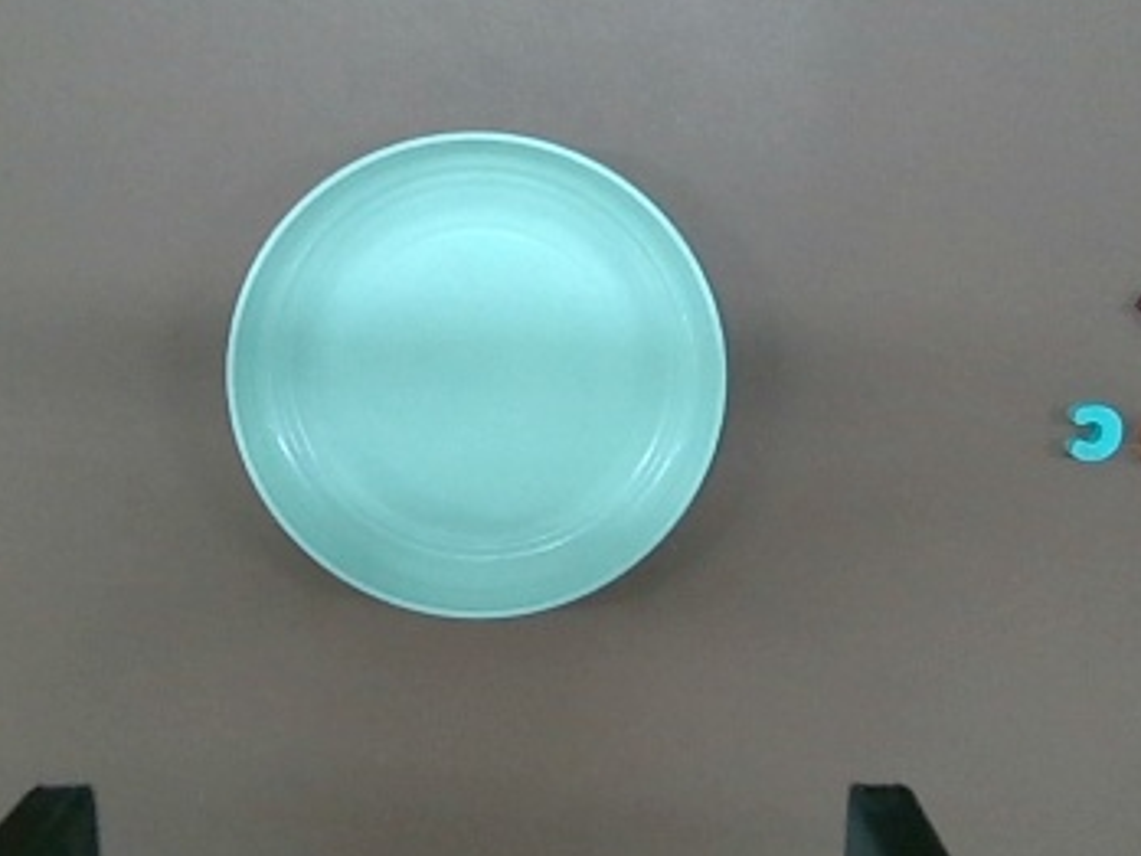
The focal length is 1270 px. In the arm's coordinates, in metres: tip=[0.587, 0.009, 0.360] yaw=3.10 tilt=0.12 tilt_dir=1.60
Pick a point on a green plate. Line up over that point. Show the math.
Green plate: pixel (475, 354)
Going straight down, the gripper lands at: (522, 308)
Error right in the image ≈ -0.020 m
Error up in the image ≈ -0.020 m
Image right, in the arm's axes = (cos(yaw), sin(yaw)) = (cos(3.10), sin(3.10)) = (-0.999, 0.042)
Image up, in the arm's axes = (-sin(yaw), cos(yaw)) = (-0.042, -0.999)
Move = error right × image right + error up × image up = -0.020 × (-0.999, 0.042) + (-0.020) × (-0.042, -0.999) = (0.021, 0.019) m
Goal = tip + move = (0.587, 0.009) + (0.021, 0.019) = (0.608, 0.028) m
Distance to move = √(0.021² + 0.019²) = 0.028 m
Lined up already (within 0.02 m)? 0.028 ≥ 0.02, so no
